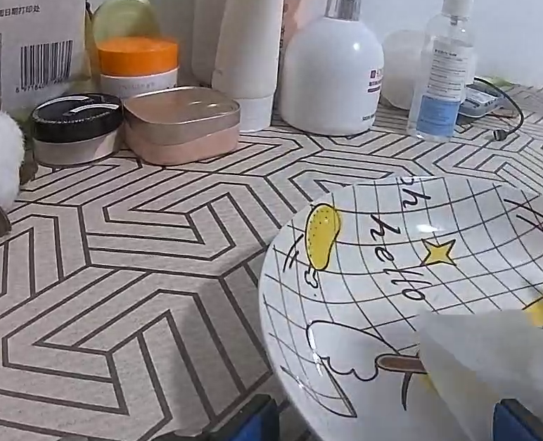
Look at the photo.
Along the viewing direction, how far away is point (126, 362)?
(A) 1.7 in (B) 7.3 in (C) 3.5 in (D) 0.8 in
B
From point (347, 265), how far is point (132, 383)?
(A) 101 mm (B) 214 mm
A
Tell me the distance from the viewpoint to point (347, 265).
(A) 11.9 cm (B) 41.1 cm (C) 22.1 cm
C
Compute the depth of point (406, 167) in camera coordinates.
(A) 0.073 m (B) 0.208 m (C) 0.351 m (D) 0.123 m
C
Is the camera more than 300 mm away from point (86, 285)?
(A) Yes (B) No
B
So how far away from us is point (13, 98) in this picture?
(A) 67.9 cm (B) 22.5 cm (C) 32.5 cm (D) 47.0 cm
C
